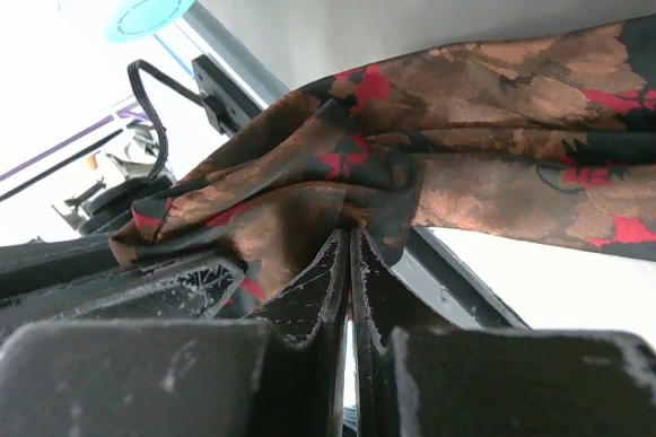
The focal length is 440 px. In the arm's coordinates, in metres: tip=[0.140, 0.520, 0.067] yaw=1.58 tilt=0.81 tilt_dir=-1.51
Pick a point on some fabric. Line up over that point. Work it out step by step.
Fabric: at (578, 140)
Spot straight below the gripper: (452, 151)
Offset right in the picture ≈ 0.040 m
Offset up in the picture ≈ 0.049 m
Picture right, in the arm's axes = (cos(yaw), sin(yaw)) = (cos(1.58), sin(1.58)) = (-0.009, 1.000)
Picture up, in the arm's axes = (-sin(yaw), cos(yaw)) = (-1.000, -0.009)
Move = offset right × picture right + offset up × picture up = 0.040 × (-0.009, 1.000) + 0.049 × (-1.000, -0.009) = (-0.049, 0.040) m
Goal = tip + move = (0.140, 0.520) + (-0.049, 0.040) = (0.091, 0.560) m
Distance to move = √((-0.049)² + 0.040²) = 0.063 m
Already lined up (within 0.02 m)? 0.063 ≥ 0.02, so no
